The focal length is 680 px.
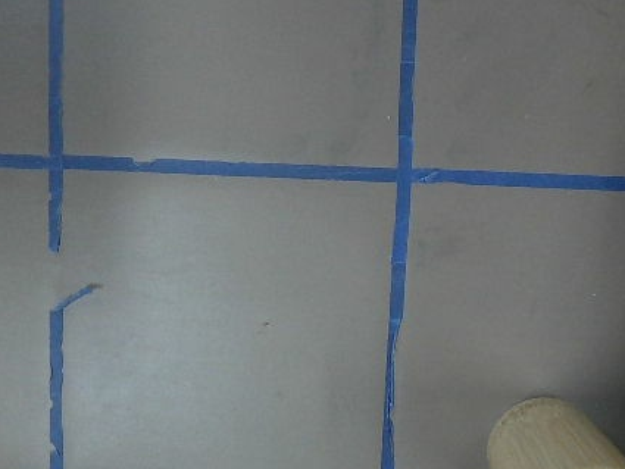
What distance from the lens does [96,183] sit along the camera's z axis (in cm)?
49.9

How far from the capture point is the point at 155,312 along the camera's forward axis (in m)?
0.50

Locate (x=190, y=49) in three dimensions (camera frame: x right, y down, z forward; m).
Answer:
(-0.083, -0.127, 0.486)

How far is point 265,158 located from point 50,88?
0.16 meters

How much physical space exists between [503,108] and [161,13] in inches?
9.56

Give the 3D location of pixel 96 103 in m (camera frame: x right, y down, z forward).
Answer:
(-0.149, -0.090, 0.496)

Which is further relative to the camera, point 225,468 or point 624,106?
point 225,468

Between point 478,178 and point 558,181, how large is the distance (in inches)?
2.16

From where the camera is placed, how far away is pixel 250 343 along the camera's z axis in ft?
1.62

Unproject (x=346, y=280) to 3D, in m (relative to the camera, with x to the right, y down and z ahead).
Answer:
(0.024, 0.032, 0.484)

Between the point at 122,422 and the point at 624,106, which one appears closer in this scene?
the point at 624,106

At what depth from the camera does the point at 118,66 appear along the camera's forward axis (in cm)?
49.2

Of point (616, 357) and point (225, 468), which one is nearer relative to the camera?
point (616, 357)

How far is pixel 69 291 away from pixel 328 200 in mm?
197

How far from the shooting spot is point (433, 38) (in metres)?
0.47

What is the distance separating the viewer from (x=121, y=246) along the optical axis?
500 mm

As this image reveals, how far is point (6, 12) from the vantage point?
499 millimetres

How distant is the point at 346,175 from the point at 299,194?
0.117 ft

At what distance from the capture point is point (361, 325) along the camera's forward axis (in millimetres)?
485

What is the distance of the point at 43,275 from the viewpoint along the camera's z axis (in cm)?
50.8

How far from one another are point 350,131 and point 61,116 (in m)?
0.20
